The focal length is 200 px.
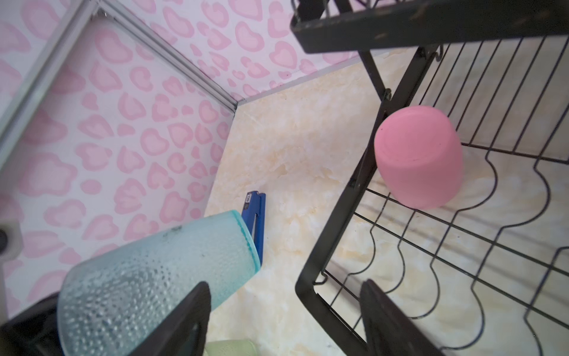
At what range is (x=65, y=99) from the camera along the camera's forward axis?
430 millimetres

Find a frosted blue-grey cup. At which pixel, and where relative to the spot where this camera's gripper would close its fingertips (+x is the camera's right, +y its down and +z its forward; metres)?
(154, 277), offset (-0.082, 0.009, 0.034)

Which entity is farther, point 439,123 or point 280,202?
point 280,202

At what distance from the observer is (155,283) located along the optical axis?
4.99 inches

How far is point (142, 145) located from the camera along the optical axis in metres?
0.540

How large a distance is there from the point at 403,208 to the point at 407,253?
0.178 ft

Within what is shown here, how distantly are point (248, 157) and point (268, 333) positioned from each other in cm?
36.8

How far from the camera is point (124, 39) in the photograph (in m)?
0.499

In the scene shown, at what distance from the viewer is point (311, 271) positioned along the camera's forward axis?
0.274m

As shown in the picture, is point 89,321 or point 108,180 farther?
point 108,180

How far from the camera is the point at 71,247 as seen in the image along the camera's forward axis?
1.450 ft

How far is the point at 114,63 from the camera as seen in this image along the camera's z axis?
488 mm

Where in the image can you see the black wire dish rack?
(338, 216)

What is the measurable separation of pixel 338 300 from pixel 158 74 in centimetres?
67.3

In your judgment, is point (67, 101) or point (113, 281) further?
point (67, 101)

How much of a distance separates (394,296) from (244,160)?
43.0 centimetres

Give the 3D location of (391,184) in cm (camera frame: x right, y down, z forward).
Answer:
(11.8, 0.5, 21.6)

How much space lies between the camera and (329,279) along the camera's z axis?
1.003ft

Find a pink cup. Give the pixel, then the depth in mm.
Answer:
[420,157], 165 mm

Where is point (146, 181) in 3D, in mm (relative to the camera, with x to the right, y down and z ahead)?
(-378, 5, 550)
